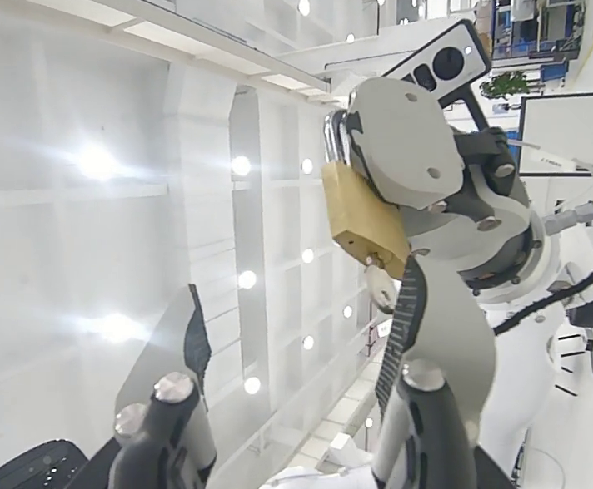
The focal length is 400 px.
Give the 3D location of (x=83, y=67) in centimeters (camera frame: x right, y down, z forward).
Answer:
(-167.7, -141.8, 318.0)

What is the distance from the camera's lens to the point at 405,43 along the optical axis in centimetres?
493.8

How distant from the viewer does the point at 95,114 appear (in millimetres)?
3279

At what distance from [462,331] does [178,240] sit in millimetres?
4002

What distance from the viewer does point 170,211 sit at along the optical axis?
391.3cm

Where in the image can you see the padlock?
(361, 214)

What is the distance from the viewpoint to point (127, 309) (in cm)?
362.5

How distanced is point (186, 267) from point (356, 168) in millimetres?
3991

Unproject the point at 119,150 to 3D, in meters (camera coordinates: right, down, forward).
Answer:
(-1.512, -0.821, 3.460)

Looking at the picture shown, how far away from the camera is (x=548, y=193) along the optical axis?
2.35m

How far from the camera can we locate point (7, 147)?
2730mm

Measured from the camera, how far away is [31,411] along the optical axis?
2.93 m

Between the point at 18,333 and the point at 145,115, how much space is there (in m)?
2.18

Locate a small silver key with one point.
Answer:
[378, 285]

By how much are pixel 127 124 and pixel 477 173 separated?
383.1 cm

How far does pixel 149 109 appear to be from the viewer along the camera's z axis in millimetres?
3730
